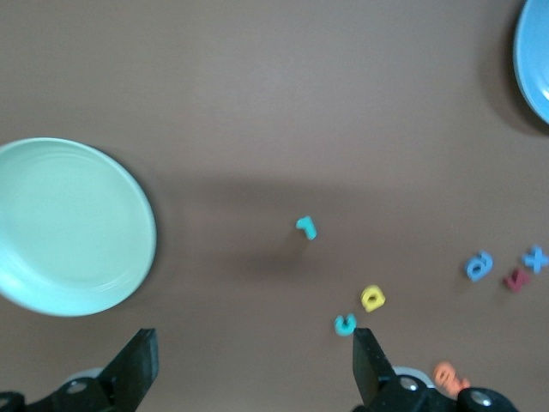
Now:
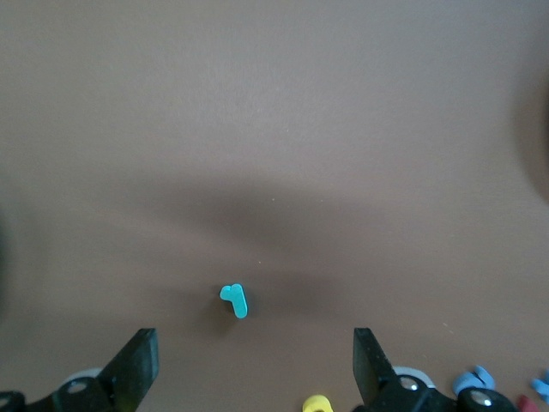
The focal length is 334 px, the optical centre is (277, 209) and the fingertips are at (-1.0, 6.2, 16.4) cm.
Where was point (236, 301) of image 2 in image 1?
[307, 228]
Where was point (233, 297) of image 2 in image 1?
[305, 226]
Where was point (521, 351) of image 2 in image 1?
[511, 235]
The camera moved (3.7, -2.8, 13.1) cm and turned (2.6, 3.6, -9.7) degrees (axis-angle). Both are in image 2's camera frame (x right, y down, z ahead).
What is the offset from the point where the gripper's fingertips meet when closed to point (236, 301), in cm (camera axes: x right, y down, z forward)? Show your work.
Match in image 1: (307, 228)
Lens distortion: small
Corrected for the turn = (307, 228) rotated by (-2.6, -3.6, 9.7) degrees = (281, 246)
Parallax in y = 246 - 301 = -55 px
Pixels from centre = 246 - 209 = 37 px
Depth = (focal length · move down - pixels from centre · move ahead) / parallax = (334 · (-2.8) - 37 · 13.1) / (-55) = (-935.2 - 484.7) / (-55) = -1419.9 / (-55) = 25.8 cm
Right of the camera = (x - centre x) · depth / focal length = (236 - 277) · 25.8 / 334 = -3.2 cm
Down from the camera = (y - centre y) · depth / focal length = (301 - 209) · 25.8 / 334 = 7.1 cm
From the fingertips = (right, down, depth) - fingertips = (-3.2, 7.1, 25.8) - (-1.0, 6.2, 16.4) = (-2.2, 0.9, 9.4) cm
Would closing now pinch that exact spot? no
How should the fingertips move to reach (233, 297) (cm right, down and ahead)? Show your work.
Match in image 1: (305, 226)
Lens distortion: small
Corrected for the turn = (305, 226) rotated by (-2.6, -3.6, 9.7) degrees = (280, 244)
Parallax in y = 244 - 297 = -53 px
Pixels from centre = 244 - 209 = 35 px
Depth = (focal length · move down - pixels from centre · move ahead) / parallax = (334 · (-2.8) - 35 · 13.1) / (-53) = (-935.2 - 458.5) / (-53) = -1393.7 / (-53) = 26.3 cm
Right of the camera = (x - centre x) · depth / focal length = (233 - 277) · 26.3 / 334 = -3.5 cm
Down from the camera = (y - centre y) · depth / focal length = (297 - 209) · 26.3 / 334 = 6.9 cm
From the fingertips = (right, down, depth) - fingertips = (-3.5, 6.9, 26.3) - (-1.0, 6.2, 16.4) = (-2.5, 0.7, 9.9) cm
Would closing now pinch that exact spot? no
